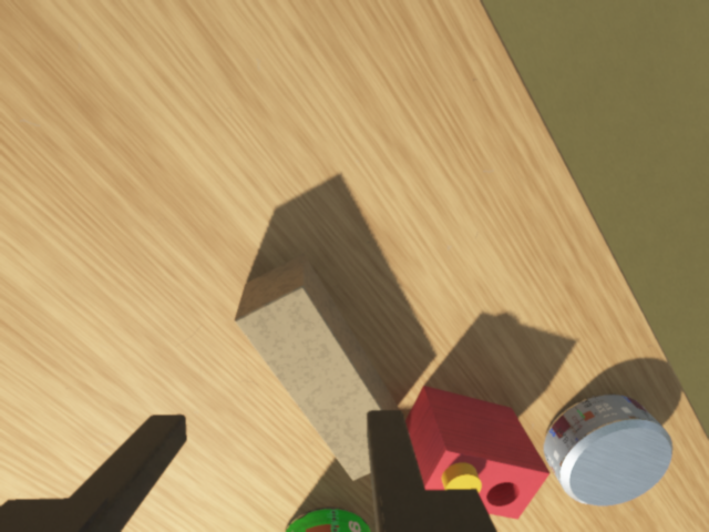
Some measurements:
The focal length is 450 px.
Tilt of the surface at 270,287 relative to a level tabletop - 90°
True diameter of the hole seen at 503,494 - 0.9 inches
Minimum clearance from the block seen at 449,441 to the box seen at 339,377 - 0.4 inches
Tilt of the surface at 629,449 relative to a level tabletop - 0°
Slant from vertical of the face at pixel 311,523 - 0°
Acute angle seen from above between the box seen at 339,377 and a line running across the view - 63°
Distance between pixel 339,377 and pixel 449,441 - 3.3 inches
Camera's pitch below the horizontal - 66°
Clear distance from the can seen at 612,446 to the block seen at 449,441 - 1.4 inches
